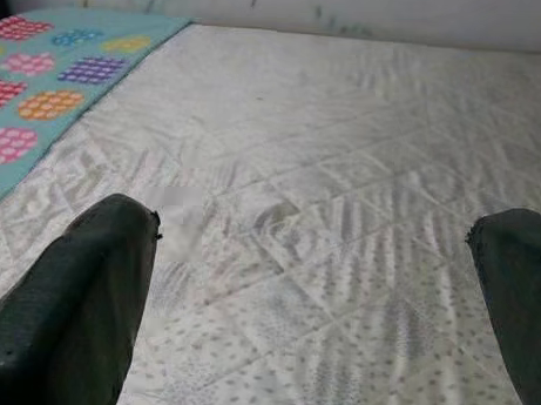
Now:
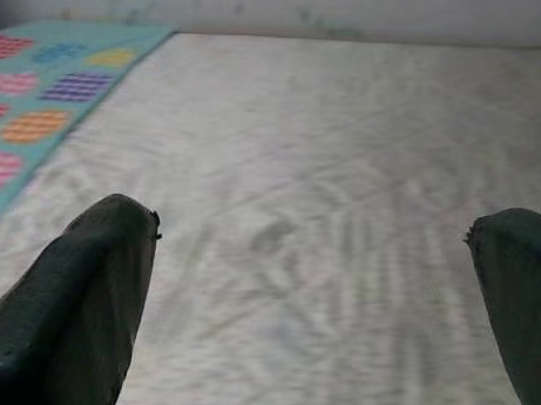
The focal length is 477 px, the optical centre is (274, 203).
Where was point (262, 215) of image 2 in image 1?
[266, 197]
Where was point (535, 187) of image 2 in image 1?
[532, 183]
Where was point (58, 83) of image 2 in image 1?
[75, 66]
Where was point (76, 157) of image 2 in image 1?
[90, 135]
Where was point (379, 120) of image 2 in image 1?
[384, 114]
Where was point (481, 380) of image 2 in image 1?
[466, 356]
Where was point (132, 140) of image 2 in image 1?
[144, 122]
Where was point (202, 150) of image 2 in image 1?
[211, 135]
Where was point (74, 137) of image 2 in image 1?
[89, 117]
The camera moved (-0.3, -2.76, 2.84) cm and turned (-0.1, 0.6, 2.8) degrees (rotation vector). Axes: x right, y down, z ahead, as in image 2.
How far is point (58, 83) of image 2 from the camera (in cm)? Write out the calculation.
Match in image 1: (75, 66)
Lens distortion: small
With the camera's turn undone = (75, 66) rotated by (0.1, -0.6, -2.8) degrees = (62, 75)
Parallax in y = 75 - 83 = -8 px, too small to triangulate
Depth by eye ≈ 104.7 cm
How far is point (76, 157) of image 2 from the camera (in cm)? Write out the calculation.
Match in image 1: (90, 135)
Lens distortion: small
With the camera's turn undone = (90, 135) rotated by (0.1, -0.6, -2.8) degrees = (81, 143)
Parallax in y = 143 - 157 = -14 px
Pixels from centre = 143 - 203 = -60 px
Depth = (focal length · move down - pixels from centre · move ahead) / parallax = (477 · (-2.76) - (-60) · 2.84) / (-14) = (-1316.52 - (-170.4)) / (-14) = -1146.12 / (-14) = 81.9 cm
